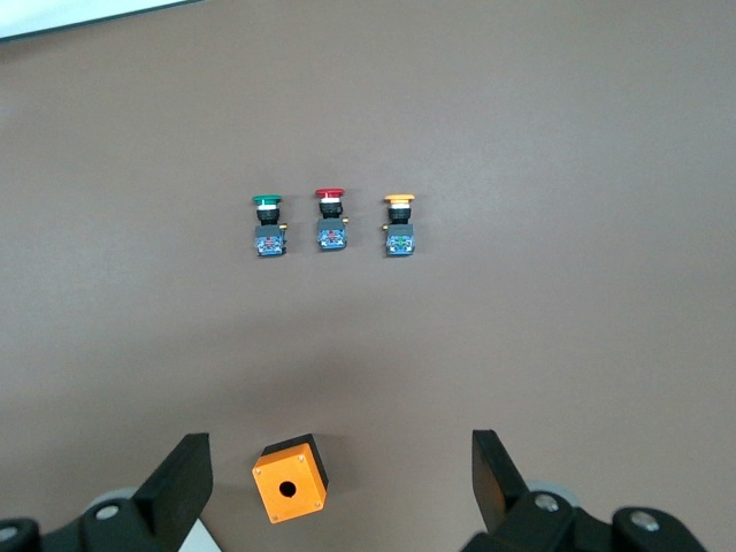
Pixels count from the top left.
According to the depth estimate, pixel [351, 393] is 613 millimeters from the camera.
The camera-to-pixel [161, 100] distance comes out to 587 millimeters.
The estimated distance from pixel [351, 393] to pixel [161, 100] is 469 millimeters.
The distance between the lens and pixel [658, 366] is 597 millimeters.
